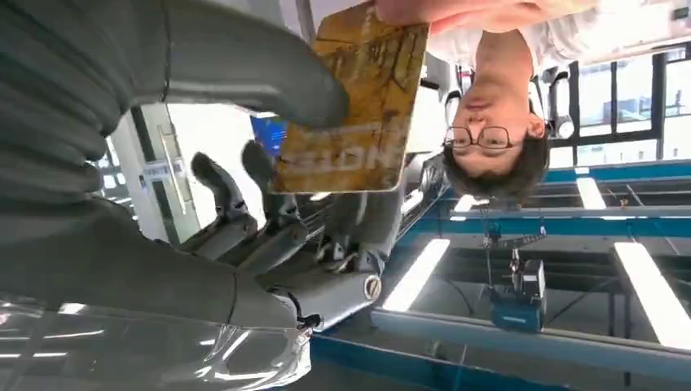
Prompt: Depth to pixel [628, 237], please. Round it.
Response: 3.5 m

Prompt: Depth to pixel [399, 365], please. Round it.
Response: 2.1 m

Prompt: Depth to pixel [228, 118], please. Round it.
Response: 3.6 m

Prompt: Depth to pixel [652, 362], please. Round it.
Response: 1.8 m

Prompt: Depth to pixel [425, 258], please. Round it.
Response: 3.5 m

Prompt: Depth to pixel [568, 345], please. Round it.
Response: 2.0 m

